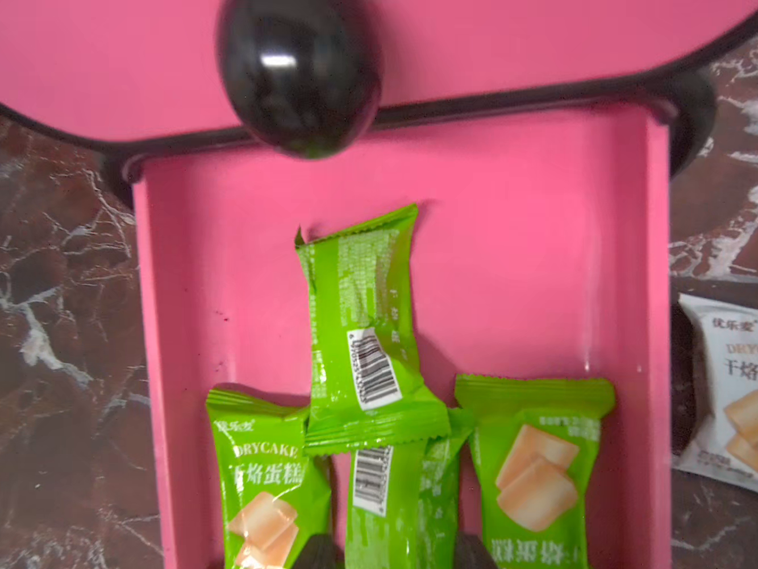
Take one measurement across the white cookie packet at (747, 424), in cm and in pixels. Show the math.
Actual span: about 7.2 cm
Opposite edges: (745, 487), (751, 309)
Span in the image = sqrt((751 - 745)^2 + (487 - 309)^2) = 178 px
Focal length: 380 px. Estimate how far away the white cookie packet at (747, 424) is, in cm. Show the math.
Depth = focal length * actual span / span in the image = 380 * 7.2 / 178 = 15.4 cm
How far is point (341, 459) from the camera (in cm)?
16.1
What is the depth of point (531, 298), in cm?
14.3
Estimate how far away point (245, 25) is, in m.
0.062
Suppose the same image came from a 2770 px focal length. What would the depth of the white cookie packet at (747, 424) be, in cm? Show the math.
Depth = focal length * actual span / span in the image = 2770 * 7.2 / 178 = 112.0 cm
